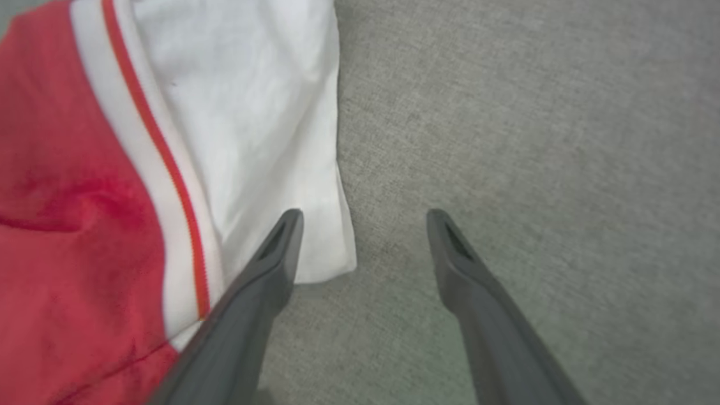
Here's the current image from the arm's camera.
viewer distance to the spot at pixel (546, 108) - 5 inches.
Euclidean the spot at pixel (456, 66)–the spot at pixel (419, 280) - 4 inches.
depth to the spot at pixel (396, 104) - 5 inches.
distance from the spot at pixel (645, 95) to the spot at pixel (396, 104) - 4 inches.
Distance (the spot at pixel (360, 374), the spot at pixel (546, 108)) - 5 inches.
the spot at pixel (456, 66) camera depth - 5 inches.
